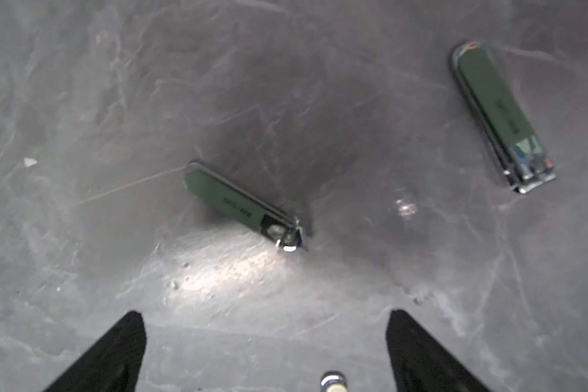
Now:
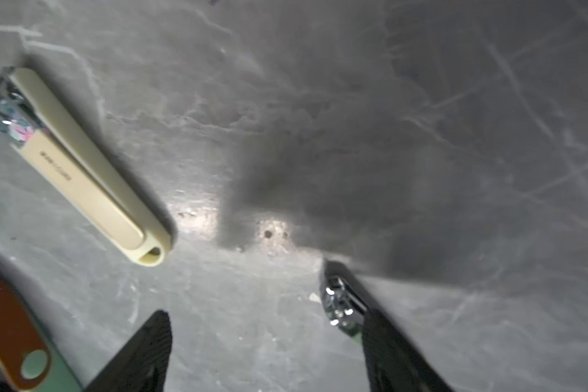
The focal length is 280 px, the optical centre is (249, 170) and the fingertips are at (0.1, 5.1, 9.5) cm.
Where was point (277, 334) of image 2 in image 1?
[30, 218]
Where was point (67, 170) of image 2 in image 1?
out of view
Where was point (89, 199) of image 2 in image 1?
out of view
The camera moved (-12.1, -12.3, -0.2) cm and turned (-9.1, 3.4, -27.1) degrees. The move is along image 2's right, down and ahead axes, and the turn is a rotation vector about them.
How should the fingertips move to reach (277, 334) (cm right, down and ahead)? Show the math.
Same point in image 1: (30, 218)
Lens distortion: small
With the camera's turn undone = (30, 218) rotated by (9.1, -3.4, 27.1) degrees = (12, 60)
Disparity in y = 60 - 334 = -274 px
Pixels from centre = 60 - 170 = -110 px
Depth = (focal length · move down - pixels from centre · move ahead) / disparity = (280 · (-12.3) - (-110) · (-0.2)) / (-274) = (-3444 - 22) / (-274) = -3466 / (-274) = 12.6 cm
Right of the camera ≈ 1.2 cm
Down from the camera ≈ 6.9 cm
Offset = (right, down, depth) - fingertips = (1.2, 6.9, 12.6) - (0.1, 5.1, 9.5) = (1.1, 1.8, 3.1) cm
Would closing now pinch that exact spot? no
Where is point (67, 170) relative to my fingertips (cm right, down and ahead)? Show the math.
Same point in image 1: out of view, so can't triangulate
Depth by eye ≈ 10.9 cm
Right of the camera = (x - centre x) · depth / focal length = (67 - 249) · 10.9 / 280 = -7.1 cm
Down from the camera = (y - centre y) · depth / focal length = (170 - 170) · 10.9 / 280 = 0.0 cm
Offset = (right, down, depth) - fingertips = (-7.1, 0.0, 10.9) - (0.1, 5.1, 9.5) = (-7.2, -5.1, 1.4) cm
Would closing now pinch that exact spot? no
